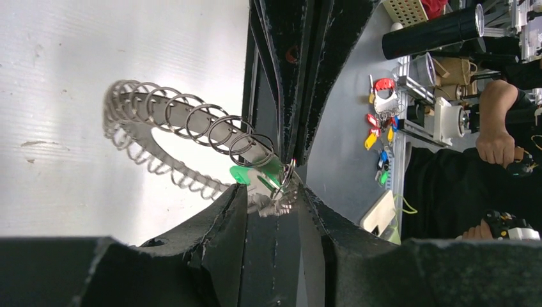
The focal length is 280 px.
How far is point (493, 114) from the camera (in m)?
0.842
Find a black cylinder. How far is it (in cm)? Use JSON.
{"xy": [457, 27], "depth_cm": 59.6}
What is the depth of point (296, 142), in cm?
12.5
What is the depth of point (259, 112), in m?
0.439
